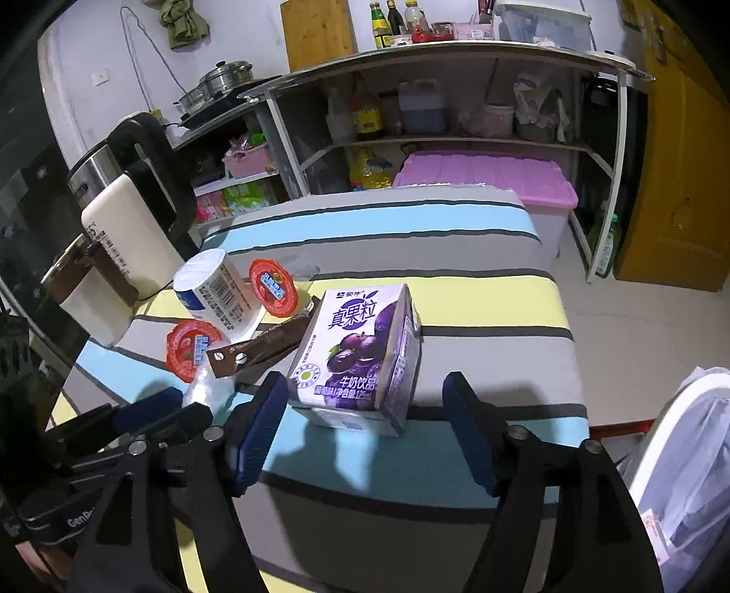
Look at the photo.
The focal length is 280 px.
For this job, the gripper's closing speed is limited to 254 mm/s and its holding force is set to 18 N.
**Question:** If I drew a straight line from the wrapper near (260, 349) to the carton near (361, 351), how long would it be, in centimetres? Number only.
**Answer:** 7.5

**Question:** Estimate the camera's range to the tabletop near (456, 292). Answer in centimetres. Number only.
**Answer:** 18.2

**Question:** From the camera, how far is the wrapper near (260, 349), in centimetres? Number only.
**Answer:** 16.5

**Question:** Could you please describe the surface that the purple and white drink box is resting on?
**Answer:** A table with colourful stripes

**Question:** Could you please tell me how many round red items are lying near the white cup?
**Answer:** There are two round red items near the white cup.

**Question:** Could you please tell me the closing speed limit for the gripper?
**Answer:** 254 mm/s

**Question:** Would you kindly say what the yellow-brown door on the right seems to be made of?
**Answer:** The door seems to be made of wood.

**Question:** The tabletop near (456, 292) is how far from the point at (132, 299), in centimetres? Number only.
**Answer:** 34.4

